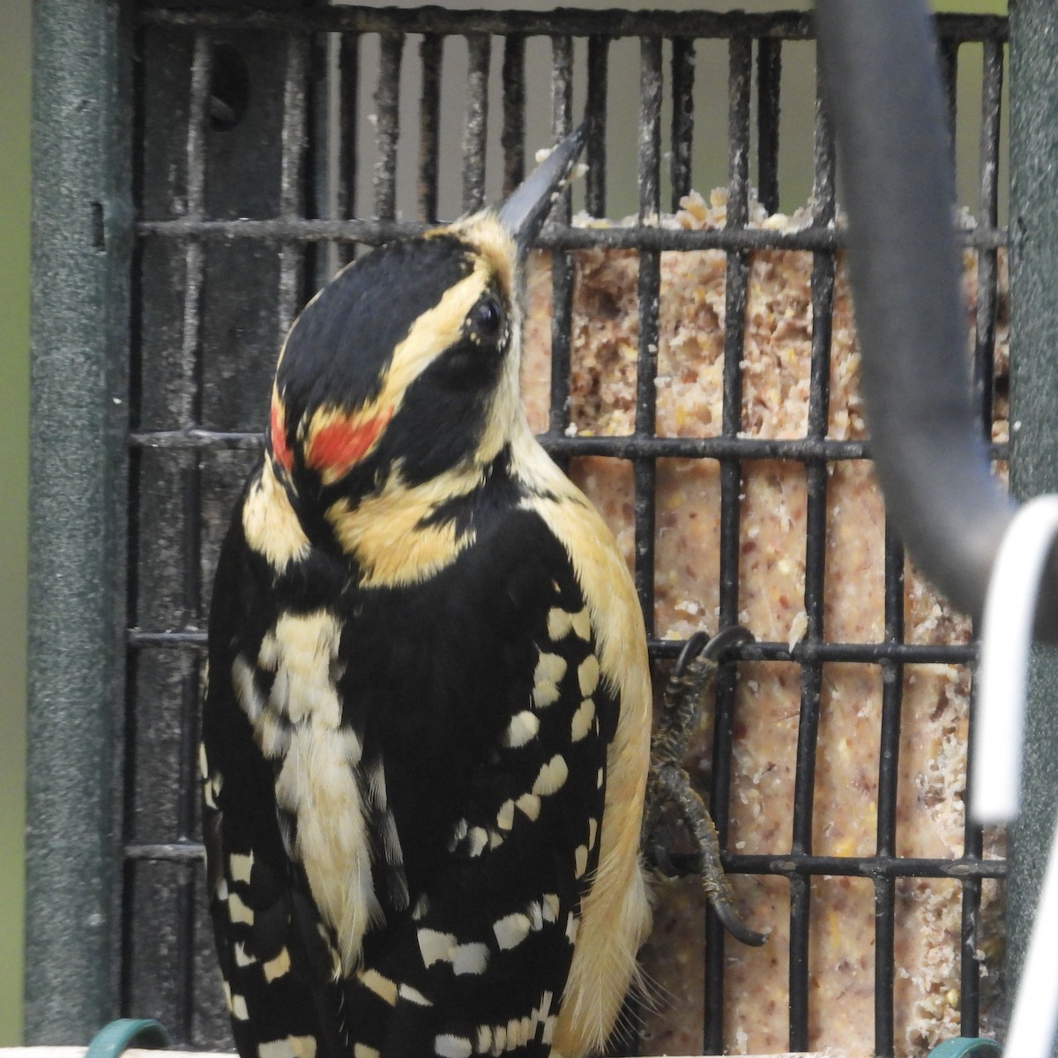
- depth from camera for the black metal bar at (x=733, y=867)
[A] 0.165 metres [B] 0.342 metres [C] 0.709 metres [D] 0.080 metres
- B
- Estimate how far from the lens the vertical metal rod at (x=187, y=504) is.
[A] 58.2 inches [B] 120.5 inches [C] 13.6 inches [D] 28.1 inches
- C
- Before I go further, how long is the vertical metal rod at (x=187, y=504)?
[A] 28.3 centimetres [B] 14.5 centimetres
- B
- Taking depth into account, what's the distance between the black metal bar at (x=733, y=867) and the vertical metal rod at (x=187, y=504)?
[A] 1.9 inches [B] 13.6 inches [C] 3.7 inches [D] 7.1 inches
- C
